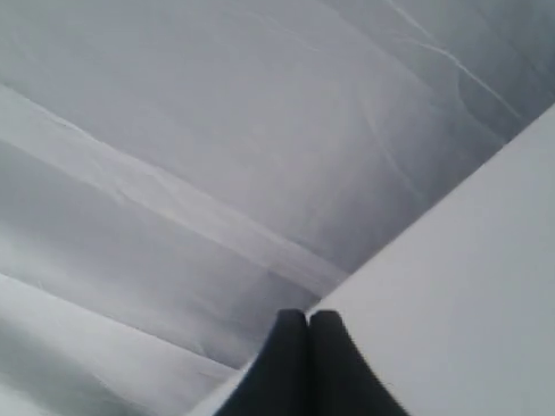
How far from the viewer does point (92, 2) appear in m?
0.570

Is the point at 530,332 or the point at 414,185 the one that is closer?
the point at 530,332

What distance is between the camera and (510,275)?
0.514 meters

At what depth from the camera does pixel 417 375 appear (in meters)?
0.534

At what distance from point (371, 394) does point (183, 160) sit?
1.987ft

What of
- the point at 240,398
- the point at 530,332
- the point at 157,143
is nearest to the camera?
the point at 240,398

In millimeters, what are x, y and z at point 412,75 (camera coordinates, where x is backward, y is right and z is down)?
(-616, 150, -147)

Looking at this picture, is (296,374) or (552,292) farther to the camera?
(552,292)

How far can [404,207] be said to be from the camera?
0.719 meters

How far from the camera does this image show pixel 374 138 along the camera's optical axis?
65.8 cm

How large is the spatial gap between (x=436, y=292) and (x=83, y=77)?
17.24 inches

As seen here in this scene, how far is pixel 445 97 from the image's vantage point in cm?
63.0

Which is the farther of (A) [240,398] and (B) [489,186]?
(B) [489,186]

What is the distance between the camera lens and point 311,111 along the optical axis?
637 mm

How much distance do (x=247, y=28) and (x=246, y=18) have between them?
0.41 inches

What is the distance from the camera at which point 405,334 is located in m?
0.577

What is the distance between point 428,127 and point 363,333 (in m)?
0.251

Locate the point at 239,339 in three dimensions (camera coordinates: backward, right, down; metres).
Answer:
(-0.843, -0.057, 0.196)

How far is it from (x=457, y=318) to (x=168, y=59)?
0.398 m

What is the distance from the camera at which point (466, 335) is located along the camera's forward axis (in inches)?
20.19

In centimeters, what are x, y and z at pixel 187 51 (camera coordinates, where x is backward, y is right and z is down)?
(-59.8, -9.6, -16.6)

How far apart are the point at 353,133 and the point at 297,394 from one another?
58.6 centimetres

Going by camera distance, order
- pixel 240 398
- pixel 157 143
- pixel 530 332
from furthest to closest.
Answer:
pixel 157 143
pixel 530 332
pixel 240 398
